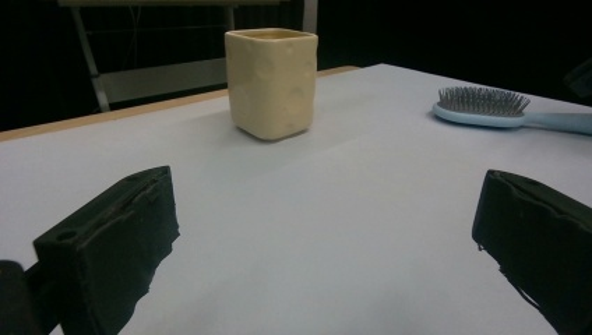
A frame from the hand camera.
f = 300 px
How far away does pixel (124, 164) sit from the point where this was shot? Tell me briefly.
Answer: 0.299 m, roughly.
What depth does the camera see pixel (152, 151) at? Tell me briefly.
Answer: It's about 0.324 m away.
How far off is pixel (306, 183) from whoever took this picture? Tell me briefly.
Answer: Pixel (306, 183) sits about 0.280 m away.
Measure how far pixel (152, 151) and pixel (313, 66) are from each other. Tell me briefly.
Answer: Just about 0.198 m.
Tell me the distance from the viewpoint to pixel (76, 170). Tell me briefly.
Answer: Approximately 0.286 m.
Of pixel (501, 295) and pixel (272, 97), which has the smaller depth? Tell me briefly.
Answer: Pixel (501, 295) is nearer the lens.
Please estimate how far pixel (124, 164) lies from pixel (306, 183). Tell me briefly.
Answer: Best guess: 0.182 m.
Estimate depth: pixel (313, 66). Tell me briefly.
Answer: Somewhere near 0.336 m.
